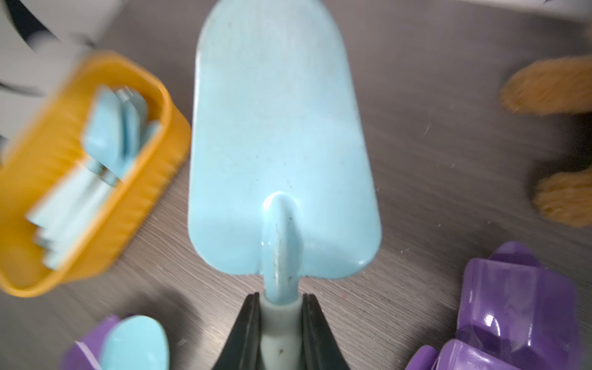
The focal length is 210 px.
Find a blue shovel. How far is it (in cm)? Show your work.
Location: (281, 128)
Endpoints: (189, 184), (373, 184)
Size in pixels = 373 - 189 = 184 px
Real size ≈ 7.3 cm
Distance = focal length * real size / size in pixels = 210 * 7.3 / 184 = 8.3 cm
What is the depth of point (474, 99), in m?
0.235
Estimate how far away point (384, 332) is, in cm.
19.5
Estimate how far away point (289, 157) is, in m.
0.080
